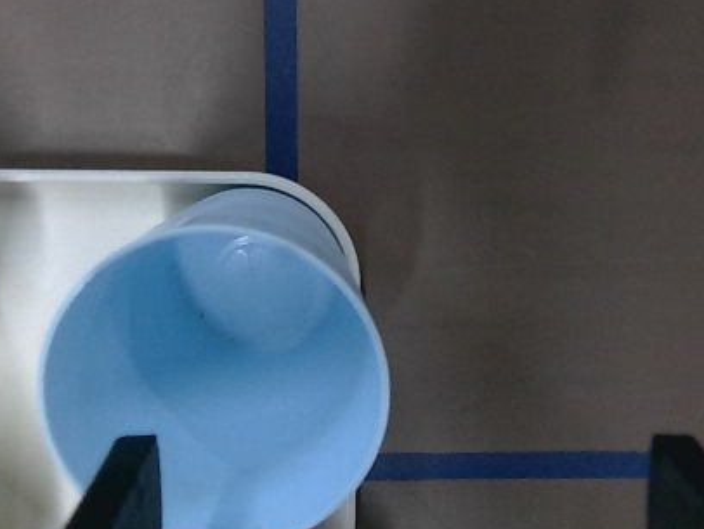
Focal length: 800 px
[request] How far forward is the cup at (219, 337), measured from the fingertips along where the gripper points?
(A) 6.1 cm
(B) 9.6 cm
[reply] B
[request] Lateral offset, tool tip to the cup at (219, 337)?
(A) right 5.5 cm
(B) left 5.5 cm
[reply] B
